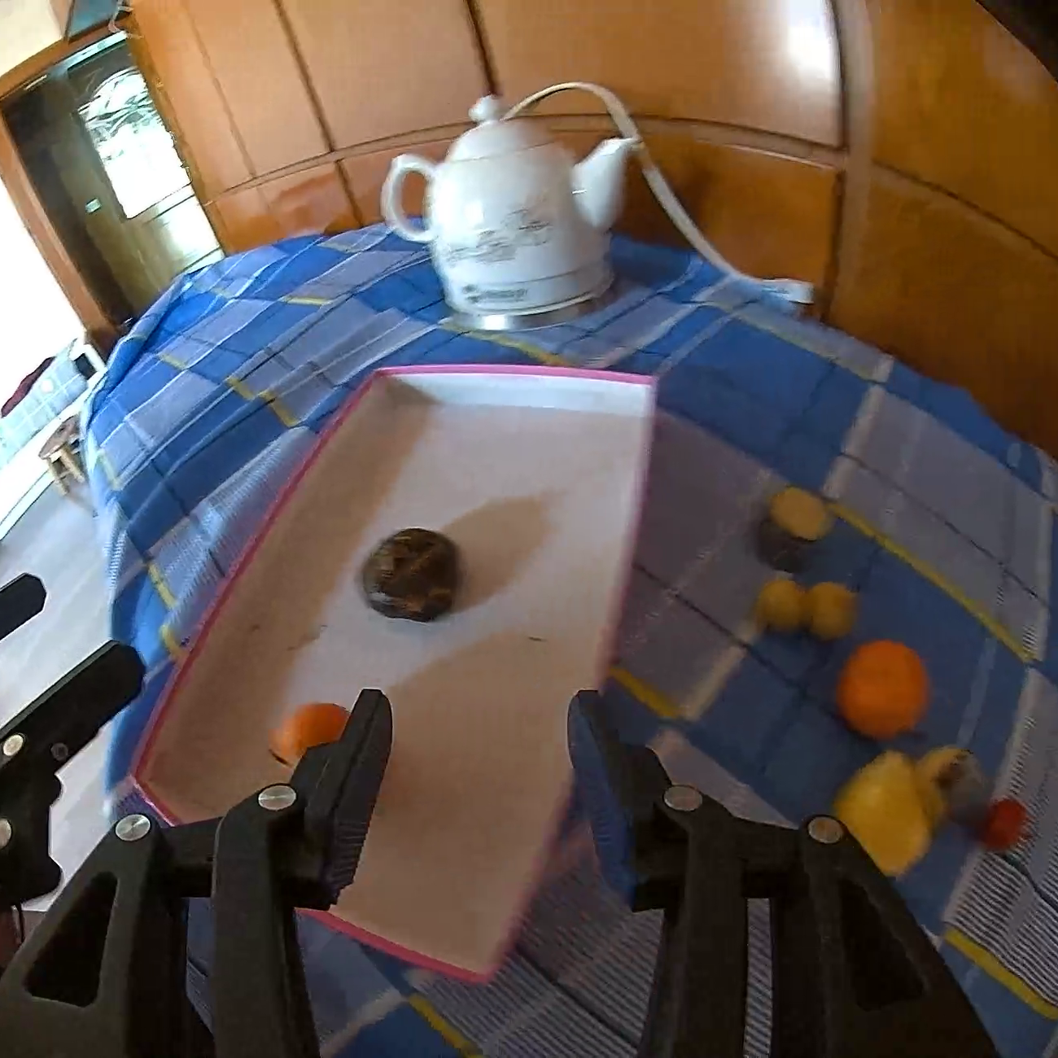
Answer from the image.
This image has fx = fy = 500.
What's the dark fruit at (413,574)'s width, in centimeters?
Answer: 4.7 cm or so.
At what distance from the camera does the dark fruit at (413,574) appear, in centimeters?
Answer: Estimated at 21.6 cm.
